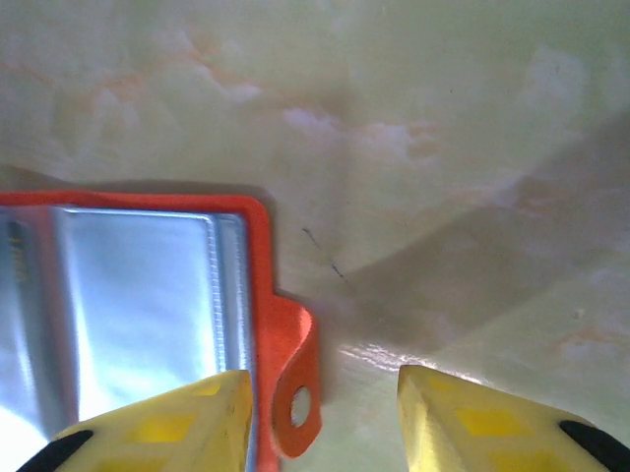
Prompt: Is the spot at (458, 121) farther from the camera than the spot at (121, 66), or is it the other way around?
A. the spot at (121, 66) B. the spot at (458, 121)
Response: A

Prompt: What depth does the camera see the spot at (473, 36) at?
A. 8.9 cm B. 14.3 cm
Response: A

Prompt: Guess how far the spot at (186, 286) is from the lens.
A. 21.1 cm B. 37.4 cm C. 66.4 cm D. 11.9 cm
Response: D

Prompt: Estimate, in the real 3D scene, the distance from the spot at (458, 121) to the spot at (330, 186).
A. 6.7 cm B. 2.0 cm C. 3.6 cm
Response: C

Prompt: Is the spot at (119, 430) more than 9 cm from where the picture was taken?
A. Yes B. No
Response: B

Prompt: At what distance from the camera does the spot at (330, 186) appear?
A. 10.6 cm B. 50.9 cm C. 23.3 cm D. 4.9 cm
Response: A

